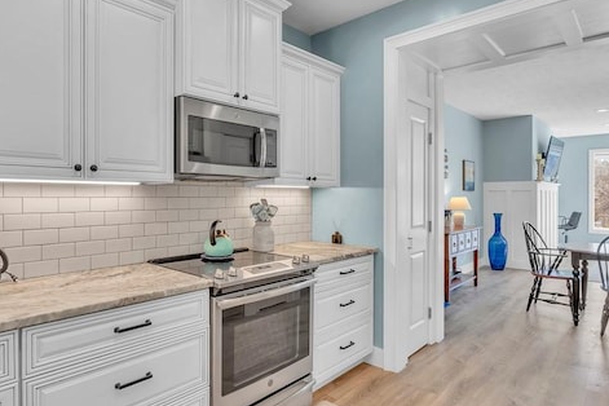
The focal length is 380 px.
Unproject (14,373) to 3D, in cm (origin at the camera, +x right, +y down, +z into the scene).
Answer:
(-99, 58, 122)

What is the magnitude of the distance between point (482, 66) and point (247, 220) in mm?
2439

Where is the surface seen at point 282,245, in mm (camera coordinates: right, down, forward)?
(-196, 350, 3204)

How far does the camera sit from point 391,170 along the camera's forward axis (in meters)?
2.99

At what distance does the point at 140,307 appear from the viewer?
1557mm

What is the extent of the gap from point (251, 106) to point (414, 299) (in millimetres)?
2110

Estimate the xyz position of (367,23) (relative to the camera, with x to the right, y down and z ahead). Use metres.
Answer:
(0.50, -1.44, 3.11)

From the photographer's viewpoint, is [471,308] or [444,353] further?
[471,308]

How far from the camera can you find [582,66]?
4.63 m

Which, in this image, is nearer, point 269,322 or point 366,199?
point 269,322

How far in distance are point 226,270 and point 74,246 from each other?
0.81m

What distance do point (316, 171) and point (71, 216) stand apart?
5.78 ft

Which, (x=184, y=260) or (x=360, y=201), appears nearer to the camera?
(x=184, y=260)

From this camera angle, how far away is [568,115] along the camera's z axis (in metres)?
7.26

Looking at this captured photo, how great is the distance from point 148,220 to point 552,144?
8.09 metres

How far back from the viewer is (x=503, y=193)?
7.54 meters

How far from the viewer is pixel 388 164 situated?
9.81ft

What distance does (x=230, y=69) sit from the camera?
2245mm

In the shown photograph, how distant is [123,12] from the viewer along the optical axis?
5.90 feet

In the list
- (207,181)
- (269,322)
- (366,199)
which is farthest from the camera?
(366,199)

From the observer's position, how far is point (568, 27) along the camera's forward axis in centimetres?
270

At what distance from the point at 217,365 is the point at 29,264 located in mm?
1042

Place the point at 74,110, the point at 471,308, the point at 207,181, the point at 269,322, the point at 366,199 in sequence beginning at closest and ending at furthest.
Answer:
the point at 74,110
the point at 269,322
the point at 207,181
the point at 366,199
the point at 471,308
